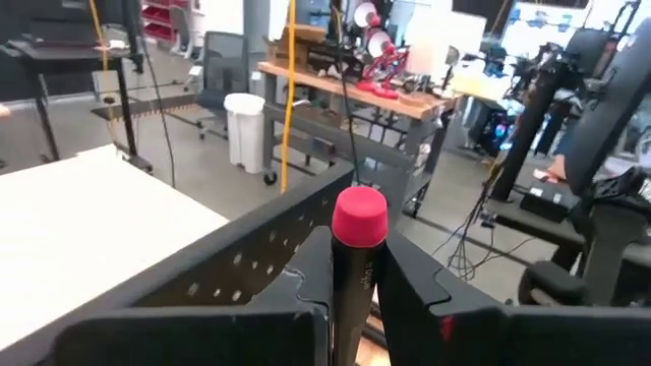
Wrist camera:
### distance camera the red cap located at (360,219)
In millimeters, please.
86 millimeters.

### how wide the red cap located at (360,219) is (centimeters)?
1.5 centimeters.

